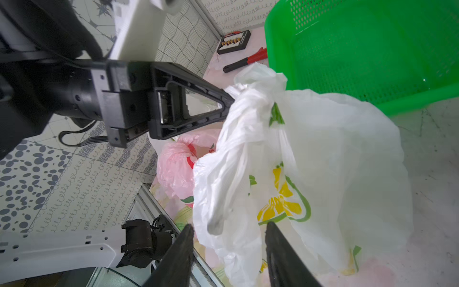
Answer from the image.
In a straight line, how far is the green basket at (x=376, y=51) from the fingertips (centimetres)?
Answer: about 44.3 centimetres
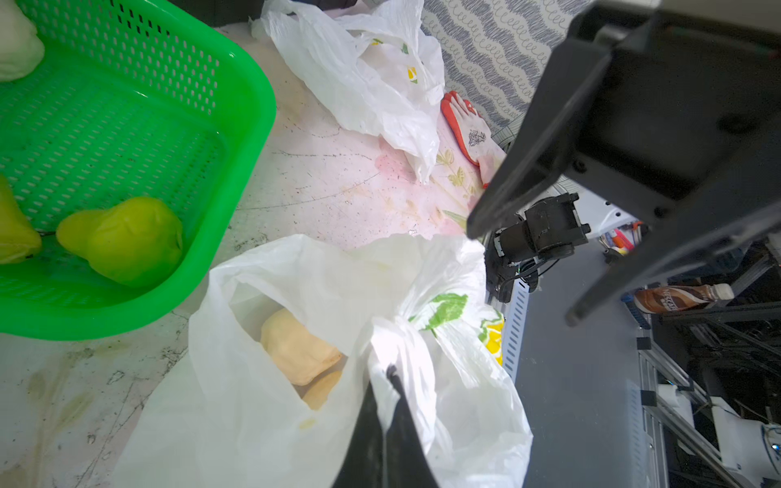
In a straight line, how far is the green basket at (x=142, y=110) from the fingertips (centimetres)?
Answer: about 37.4 centimetres
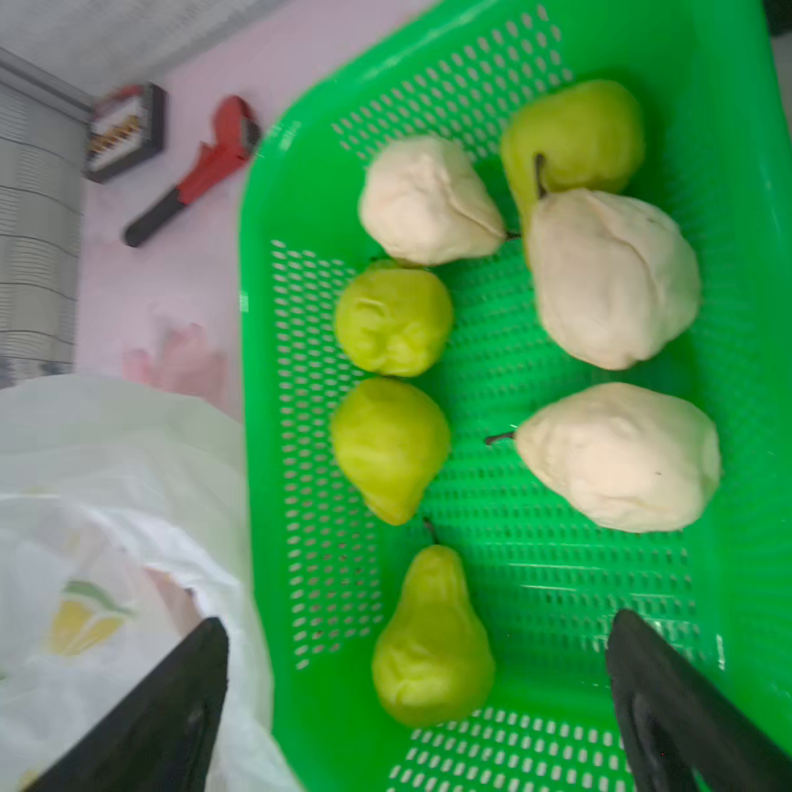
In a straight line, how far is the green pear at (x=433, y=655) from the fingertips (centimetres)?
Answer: about 16.3 centimetres
